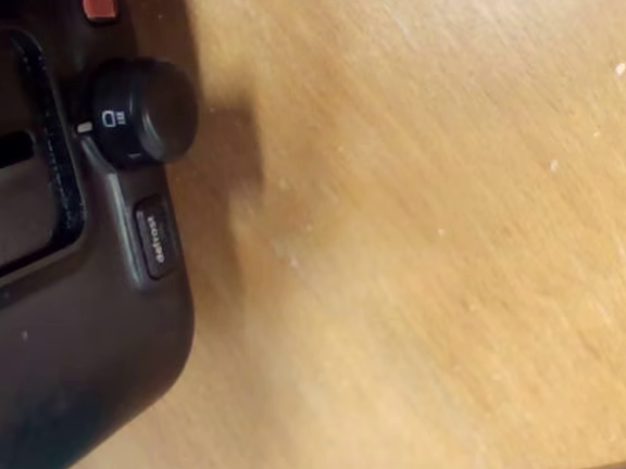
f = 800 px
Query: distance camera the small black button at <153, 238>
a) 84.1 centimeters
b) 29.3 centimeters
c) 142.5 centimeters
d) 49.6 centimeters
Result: b
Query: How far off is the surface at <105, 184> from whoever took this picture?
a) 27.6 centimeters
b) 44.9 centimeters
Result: a
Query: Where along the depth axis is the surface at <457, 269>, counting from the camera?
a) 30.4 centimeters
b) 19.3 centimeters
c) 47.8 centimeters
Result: a
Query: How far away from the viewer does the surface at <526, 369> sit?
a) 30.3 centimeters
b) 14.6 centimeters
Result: a
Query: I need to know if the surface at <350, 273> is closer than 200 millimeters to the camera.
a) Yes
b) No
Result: b
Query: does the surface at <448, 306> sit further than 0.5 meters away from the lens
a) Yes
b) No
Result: b
